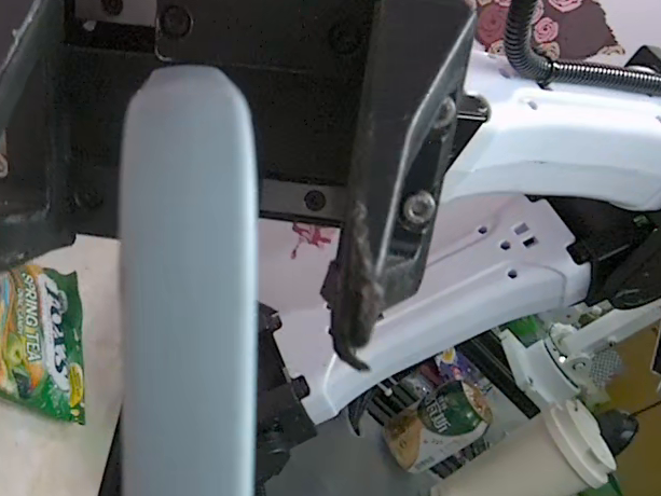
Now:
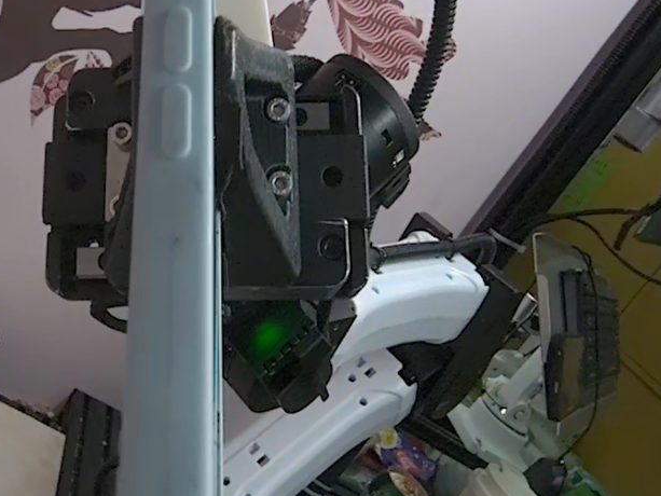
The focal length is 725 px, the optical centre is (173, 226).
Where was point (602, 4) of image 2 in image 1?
out of view
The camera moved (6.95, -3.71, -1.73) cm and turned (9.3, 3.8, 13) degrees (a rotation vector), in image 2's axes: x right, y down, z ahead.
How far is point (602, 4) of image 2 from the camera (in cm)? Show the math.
In image 1: out of view, so can't triangulate
Depth by eye ≈ 70.4 cm
